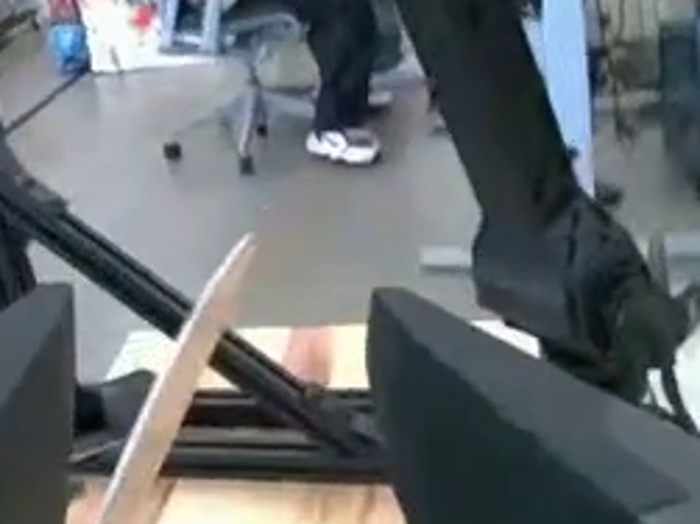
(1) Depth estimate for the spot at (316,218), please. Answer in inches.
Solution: 104.6 inches or so.
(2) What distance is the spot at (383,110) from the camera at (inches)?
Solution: Its depth is about 133.5 inches.
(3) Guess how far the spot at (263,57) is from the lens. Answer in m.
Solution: It's about 3.532 metres away.
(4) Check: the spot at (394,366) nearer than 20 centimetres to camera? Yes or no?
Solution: yes
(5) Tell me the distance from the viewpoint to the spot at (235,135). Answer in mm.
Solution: I'd say 3330 millimetres.
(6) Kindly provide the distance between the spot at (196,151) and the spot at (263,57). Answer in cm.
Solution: Around 52.4 centimetres.
